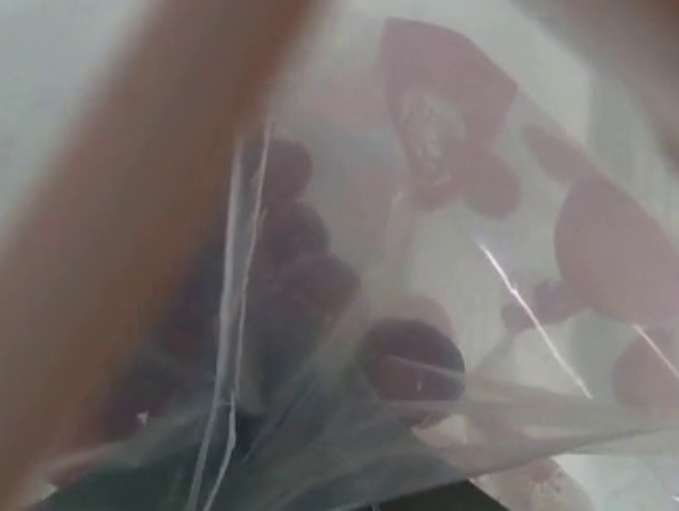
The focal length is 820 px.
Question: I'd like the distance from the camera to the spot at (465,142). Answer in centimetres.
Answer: About 27.8 centimetres.

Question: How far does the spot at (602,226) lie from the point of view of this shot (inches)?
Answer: About 11.2 inches.

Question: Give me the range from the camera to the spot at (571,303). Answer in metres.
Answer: Depth: 0.283 metres.

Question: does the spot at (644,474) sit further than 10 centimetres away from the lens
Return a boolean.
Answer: True

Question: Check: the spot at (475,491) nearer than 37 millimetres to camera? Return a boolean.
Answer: False

